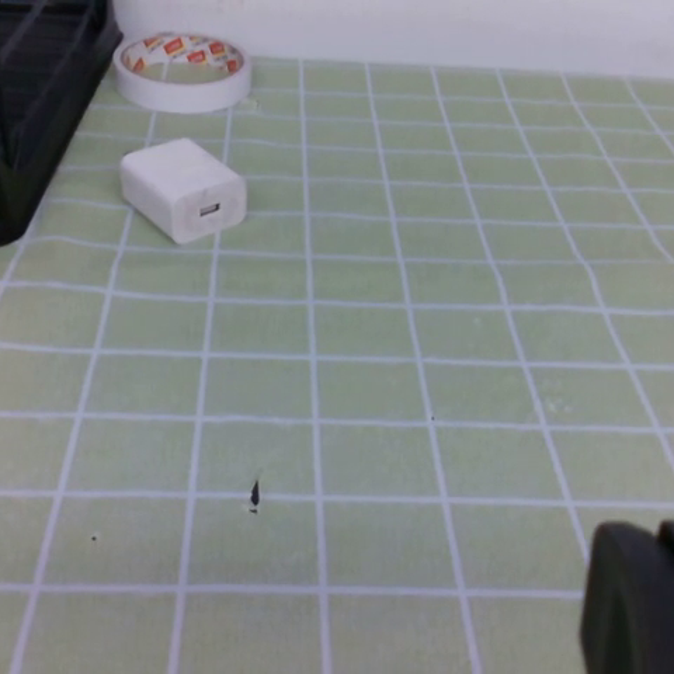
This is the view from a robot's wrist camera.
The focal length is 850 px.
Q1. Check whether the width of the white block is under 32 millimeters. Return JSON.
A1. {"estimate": false}

